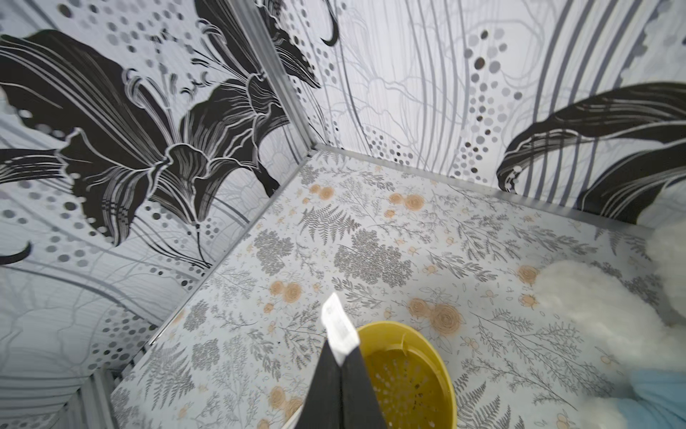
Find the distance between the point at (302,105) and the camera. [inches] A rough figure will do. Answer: ~27 inches
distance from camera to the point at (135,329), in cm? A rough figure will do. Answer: ~57 centimeters
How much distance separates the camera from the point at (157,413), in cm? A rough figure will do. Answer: ~43 centimeters
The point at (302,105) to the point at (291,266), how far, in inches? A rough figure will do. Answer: ~17 inches
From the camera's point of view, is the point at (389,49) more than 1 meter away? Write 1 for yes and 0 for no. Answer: 0
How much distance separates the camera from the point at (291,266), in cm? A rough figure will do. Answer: ~52 centimeters
